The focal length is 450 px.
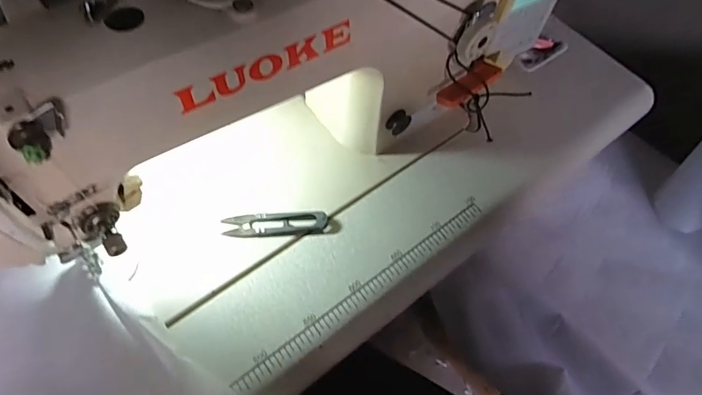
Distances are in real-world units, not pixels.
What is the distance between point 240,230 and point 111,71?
0.716 ft

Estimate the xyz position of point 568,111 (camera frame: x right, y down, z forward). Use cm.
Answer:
(28.5, -11.2, 59.6)

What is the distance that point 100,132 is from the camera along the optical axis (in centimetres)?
25.8

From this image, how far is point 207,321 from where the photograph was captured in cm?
39.4

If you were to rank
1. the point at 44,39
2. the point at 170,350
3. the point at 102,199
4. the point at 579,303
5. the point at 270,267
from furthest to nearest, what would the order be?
1. the point at 579,303
2. the point at 270,267
3. the point at 170,350
4. the point at 102,199
5. the point at 44,39

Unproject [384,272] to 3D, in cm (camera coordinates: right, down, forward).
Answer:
(3.1, 7.0, 42.8)

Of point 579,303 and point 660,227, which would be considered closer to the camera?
point 579,303

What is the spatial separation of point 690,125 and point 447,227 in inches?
24.32

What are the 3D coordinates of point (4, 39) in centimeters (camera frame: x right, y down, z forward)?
(-19.0, -8.7, 24.9)

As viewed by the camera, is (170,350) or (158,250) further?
(158,250)

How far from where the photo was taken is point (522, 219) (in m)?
0.648

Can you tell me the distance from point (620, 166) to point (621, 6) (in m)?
0.352

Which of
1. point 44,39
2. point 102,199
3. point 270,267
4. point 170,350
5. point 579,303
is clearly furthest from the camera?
point 579,303

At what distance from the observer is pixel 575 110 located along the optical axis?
59.1 centimetres

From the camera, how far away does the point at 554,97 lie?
0.602 m

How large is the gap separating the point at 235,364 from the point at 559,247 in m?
0.484

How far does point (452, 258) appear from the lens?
0.443m

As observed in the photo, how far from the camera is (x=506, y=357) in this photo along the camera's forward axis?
0.709 metres

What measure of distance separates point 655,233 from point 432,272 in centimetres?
48.1

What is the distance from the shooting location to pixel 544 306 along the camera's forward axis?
64.4 centimetres

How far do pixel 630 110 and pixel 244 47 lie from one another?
1.695 feet

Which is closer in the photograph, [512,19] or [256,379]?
[256,379]

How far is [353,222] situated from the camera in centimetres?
45.0
